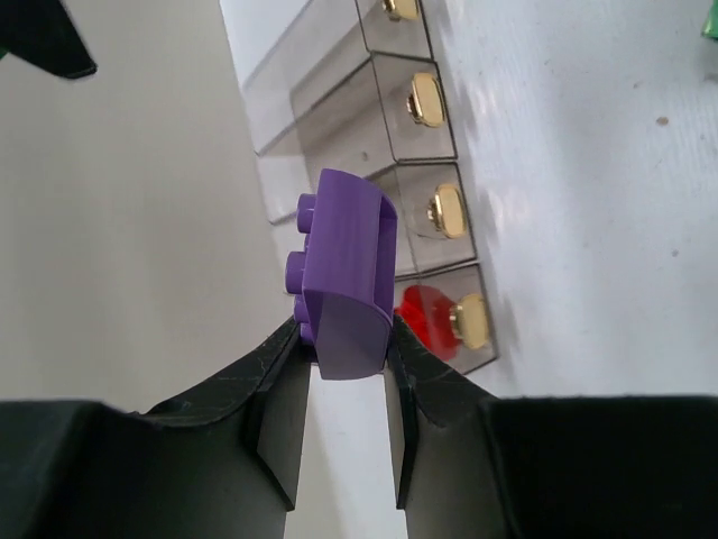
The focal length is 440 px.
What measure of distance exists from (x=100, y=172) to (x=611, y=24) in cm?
52.2

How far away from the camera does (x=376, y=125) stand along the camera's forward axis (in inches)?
16.06

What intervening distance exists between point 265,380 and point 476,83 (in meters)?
0.29

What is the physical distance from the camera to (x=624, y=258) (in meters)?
0.26

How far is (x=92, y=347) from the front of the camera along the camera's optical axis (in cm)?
48.2

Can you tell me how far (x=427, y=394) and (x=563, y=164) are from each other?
245 mm

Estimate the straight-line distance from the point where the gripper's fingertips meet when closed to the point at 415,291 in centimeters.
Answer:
22.0

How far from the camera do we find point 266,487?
7.9 cm

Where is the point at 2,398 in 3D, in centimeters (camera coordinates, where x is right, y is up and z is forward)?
(-35.6, -12.1, 43.1)

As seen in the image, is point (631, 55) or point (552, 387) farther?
point (552, 387)

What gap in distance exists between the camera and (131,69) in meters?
0.55

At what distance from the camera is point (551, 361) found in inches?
12.14

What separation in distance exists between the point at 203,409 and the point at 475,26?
325 millimetres

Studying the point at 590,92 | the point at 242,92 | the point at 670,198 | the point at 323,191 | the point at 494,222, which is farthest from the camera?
the point at 242,92

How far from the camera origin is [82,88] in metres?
0.51

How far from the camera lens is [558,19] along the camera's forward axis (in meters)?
0.26

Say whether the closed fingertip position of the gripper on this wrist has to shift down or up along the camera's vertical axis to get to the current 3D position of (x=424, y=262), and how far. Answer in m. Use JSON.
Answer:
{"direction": "up", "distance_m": 0.026}

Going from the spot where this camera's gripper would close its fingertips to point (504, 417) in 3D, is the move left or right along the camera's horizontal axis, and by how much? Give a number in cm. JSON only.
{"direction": "right", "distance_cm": 1.7}

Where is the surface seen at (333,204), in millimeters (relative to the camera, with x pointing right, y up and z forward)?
(-6, 16, 98)

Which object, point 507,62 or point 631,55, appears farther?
point 507,62

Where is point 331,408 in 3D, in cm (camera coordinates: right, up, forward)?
(-4.1, -17.5, 58.0)

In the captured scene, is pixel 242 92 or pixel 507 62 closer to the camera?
pixel 507 62

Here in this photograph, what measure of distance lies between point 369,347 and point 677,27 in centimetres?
23.3

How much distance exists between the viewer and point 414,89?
0.30 metres

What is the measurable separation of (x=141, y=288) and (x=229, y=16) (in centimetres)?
39.4

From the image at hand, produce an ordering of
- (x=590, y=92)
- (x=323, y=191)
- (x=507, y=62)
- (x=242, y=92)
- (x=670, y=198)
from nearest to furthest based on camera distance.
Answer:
(x=323, y=191) → (x=670, y=198) → (x=590, y=92) → (x=507, y=62) → (x=242, y=92)

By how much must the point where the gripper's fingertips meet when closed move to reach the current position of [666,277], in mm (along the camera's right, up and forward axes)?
(175, 15, 92)
